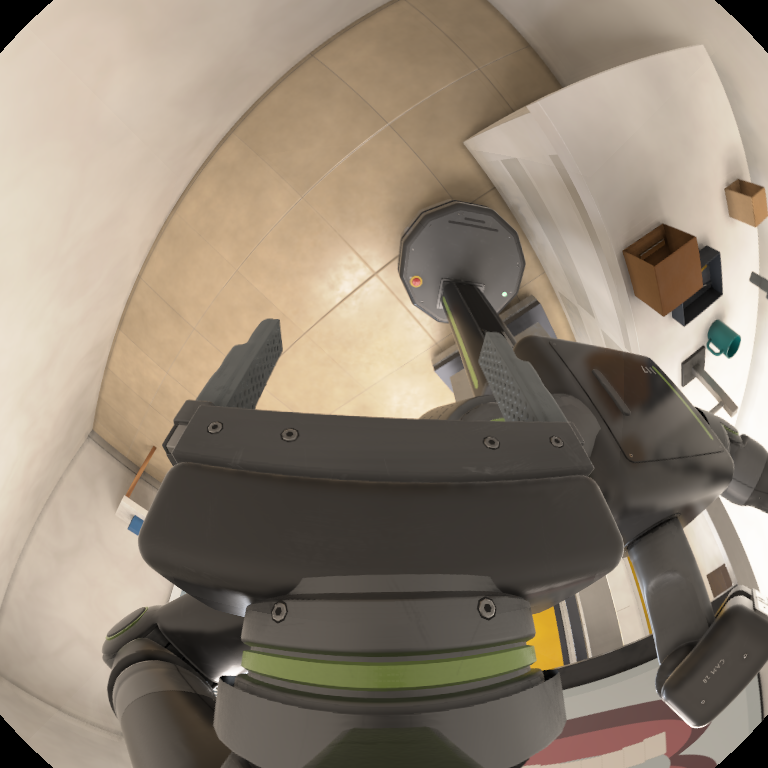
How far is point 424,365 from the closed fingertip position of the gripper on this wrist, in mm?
1555

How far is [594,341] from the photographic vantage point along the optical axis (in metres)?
1.180

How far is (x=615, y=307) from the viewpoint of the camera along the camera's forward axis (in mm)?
740

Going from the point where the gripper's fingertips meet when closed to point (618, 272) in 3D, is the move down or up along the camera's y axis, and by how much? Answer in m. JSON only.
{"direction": "up", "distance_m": 0.211}

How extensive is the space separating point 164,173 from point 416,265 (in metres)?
1.137

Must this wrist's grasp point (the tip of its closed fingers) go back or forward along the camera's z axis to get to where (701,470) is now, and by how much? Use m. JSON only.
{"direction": "forward", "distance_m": 0.019}

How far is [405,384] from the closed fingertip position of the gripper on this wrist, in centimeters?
162.5

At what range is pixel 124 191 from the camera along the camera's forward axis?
0.663m

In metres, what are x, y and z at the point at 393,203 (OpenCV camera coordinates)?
(0.041, -0.788, 1.175)

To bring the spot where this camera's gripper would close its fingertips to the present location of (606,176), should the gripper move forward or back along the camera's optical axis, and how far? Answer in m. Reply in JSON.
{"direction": "forward", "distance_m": 0.196}

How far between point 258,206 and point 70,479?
10.567ft

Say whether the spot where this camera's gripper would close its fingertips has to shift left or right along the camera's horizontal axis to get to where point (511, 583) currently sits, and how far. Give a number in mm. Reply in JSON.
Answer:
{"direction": "right", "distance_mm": 24}

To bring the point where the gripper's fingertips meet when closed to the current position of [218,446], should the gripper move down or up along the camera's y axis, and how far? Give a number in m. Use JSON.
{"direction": "down", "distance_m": 0.039}

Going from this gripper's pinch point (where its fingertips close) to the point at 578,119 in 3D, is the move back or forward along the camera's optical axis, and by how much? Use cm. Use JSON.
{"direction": "forward", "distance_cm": 14.1}

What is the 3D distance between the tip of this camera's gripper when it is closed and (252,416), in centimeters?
9.9

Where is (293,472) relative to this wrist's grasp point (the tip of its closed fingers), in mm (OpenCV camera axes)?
(-19, 43, -99)

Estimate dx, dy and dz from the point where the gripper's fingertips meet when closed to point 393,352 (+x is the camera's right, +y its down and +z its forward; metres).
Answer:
(0.052, -0.147, 1.488)

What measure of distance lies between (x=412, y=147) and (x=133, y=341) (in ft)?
6.770

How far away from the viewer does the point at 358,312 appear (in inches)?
59.39

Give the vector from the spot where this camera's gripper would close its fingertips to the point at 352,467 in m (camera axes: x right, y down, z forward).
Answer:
(-0.006, 0.042, -0.097)
